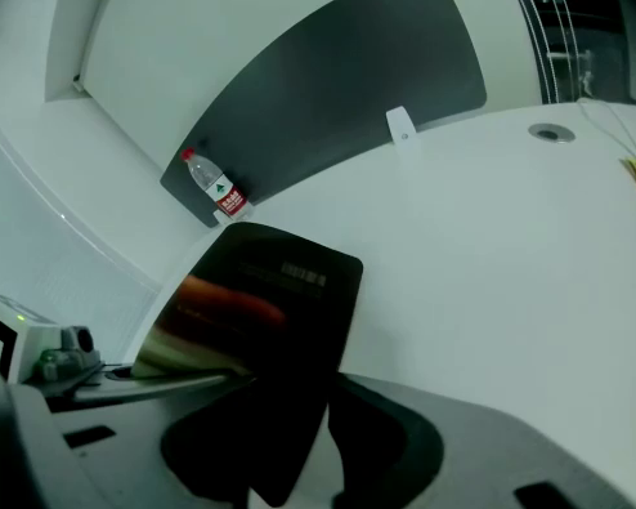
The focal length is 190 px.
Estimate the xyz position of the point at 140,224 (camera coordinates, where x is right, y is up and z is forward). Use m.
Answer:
(-0.714, 0.142, 0.610)

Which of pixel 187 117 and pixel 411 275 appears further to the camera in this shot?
pixel 187 117

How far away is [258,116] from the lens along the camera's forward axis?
333mm

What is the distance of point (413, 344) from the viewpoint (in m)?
0.112

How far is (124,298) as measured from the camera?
0.533 meters

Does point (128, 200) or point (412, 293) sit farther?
point (128, 200)

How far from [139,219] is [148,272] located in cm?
22.3

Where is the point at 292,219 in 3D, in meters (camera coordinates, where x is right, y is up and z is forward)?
(-0.043, 0.060, 0.331)

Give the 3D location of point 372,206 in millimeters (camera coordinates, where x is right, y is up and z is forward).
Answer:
(67, 59, 233)

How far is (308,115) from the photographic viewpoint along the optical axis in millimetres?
321

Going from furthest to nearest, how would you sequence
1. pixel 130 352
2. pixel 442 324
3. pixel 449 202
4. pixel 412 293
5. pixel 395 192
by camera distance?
pixel 130 352, pixel 395 192, pixel 449 202, pixel 412 293, pixel 442 324

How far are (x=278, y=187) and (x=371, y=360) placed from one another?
1.461ft

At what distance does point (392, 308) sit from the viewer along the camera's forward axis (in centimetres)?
13.7

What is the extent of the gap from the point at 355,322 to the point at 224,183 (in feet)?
1.436

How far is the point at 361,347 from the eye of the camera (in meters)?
0.128

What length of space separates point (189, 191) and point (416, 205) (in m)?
0.595

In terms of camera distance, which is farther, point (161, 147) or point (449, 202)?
point (161, 147)

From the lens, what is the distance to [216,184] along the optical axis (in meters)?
0.410

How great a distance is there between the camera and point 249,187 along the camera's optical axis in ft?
1.576

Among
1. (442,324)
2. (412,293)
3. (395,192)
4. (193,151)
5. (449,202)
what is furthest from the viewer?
(193,151)

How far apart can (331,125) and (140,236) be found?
0.799 m

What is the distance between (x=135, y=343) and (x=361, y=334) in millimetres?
770

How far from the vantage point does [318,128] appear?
1.107 ft
